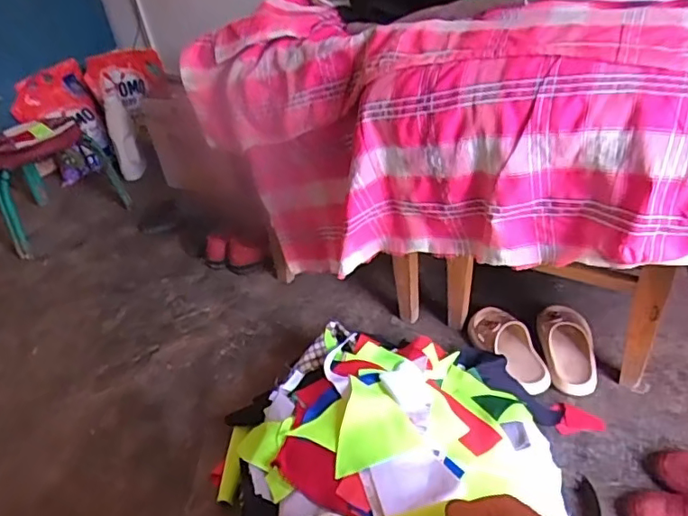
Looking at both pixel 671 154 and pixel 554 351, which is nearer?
pixel 671 154

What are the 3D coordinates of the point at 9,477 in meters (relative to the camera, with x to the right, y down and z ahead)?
(-0.606, 0.398, 1.034)

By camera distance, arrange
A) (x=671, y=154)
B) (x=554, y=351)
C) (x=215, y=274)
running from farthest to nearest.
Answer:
(x=215, y=274), (x=554, y=351), (x=671, y=154)

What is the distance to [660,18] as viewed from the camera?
722mm

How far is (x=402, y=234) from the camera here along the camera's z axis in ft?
3.21

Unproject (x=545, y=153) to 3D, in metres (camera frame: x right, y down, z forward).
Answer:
(0.268, -0.138, 0.746)

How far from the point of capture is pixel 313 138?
1.07m

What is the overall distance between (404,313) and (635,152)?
2.091 ft

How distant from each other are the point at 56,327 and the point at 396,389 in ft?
2.90

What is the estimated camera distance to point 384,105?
865mm

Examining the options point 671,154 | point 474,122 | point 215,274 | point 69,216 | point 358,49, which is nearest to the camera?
point 671,154

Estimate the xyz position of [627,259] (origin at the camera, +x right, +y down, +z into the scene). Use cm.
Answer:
(36.2, 0.2, 71.7)

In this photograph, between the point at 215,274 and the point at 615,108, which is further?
the point at 215,274

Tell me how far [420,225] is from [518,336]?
1.097 ft

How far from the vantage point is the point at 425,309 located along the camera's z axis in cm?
126.1

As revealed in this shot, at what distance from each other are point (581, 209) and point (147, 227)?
1.30 metres

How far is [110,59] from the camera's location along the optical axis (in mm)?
1862

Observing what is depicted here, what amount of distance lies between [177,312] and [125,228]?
0.42 meters

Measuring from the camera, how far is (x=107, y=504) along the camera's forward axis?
971mm

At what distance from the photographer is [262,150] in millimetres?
1152

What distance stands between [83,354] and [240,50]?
75.5cm

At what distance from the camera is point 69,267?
1.53 m

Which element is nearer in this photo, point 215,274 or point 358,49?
point 358,49
